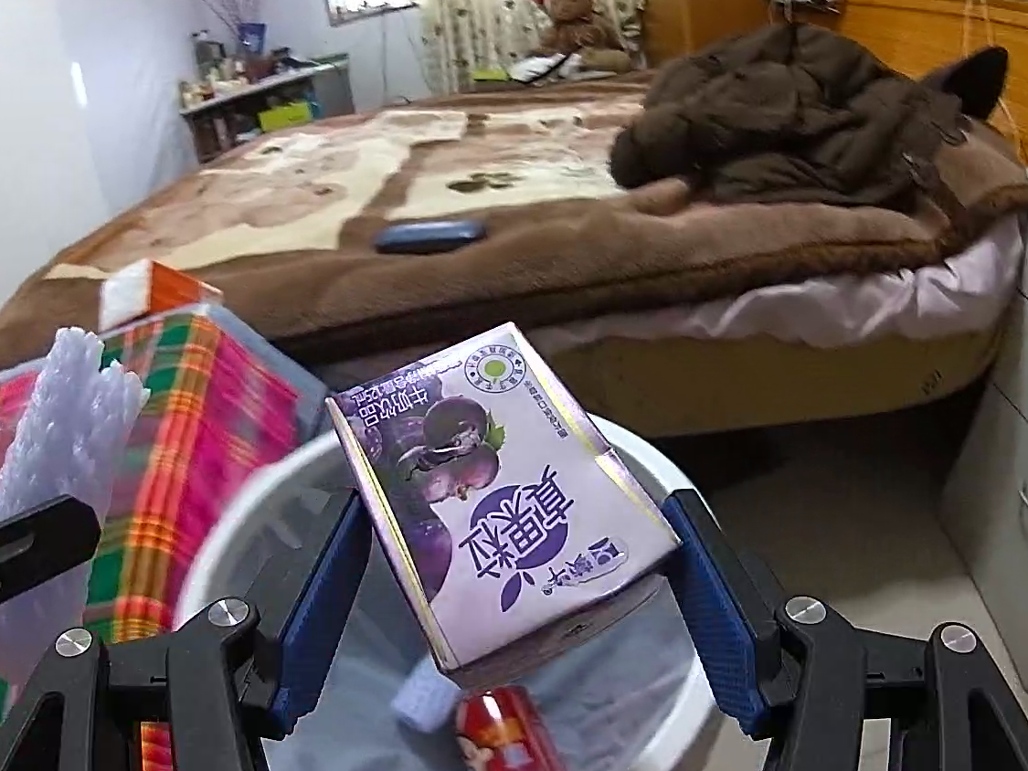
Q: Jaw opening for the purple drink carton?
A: approximately 4.9 cm
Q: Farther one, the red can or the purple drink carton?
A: the red can
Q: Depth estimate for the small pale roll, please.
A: approximately 27.0 cm
